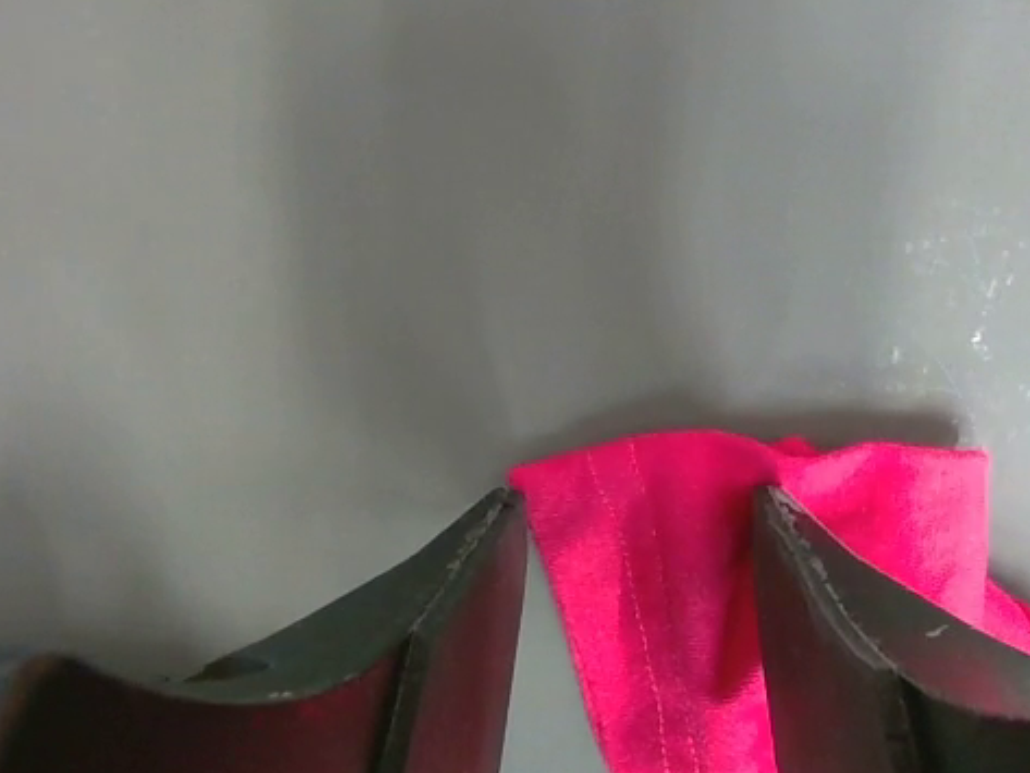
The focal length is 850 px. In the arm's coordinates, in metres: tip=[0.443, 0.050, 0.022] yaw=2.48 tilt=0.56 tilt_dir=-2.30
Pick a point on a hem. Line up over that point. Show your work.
Hem: pixel (673, 595)
Spot straight below the gripper: (634, 509)
Error right in the image ~ 0.007 m
Error up in the image ~ -0.014 m
Image right, in the arm's axes = (cos(yaw), sin(yaw)) = (cos(2.48), sin(2.48)) = (-0.789, 0.614)
Image up, in the arm's axes = (-sin(yaw), cos(yaw)) = (-0.614, -0.789)
Move = error right * image right + error up * image up = 0.007 * (-0.789, 0.614) + (-0.014) * (-0.614, -0.789) = (0.003, 0.015) m
Target = tip + move = (0.443, 0.050) + (0.003, 0.015) = (0.446, 0.065) m
Distance to move = sqrt(0.003**2 + 0.015**2) = 0.015 m
Lined up before moving (within 0.02 m)? 0.015 < 0.02, so yes
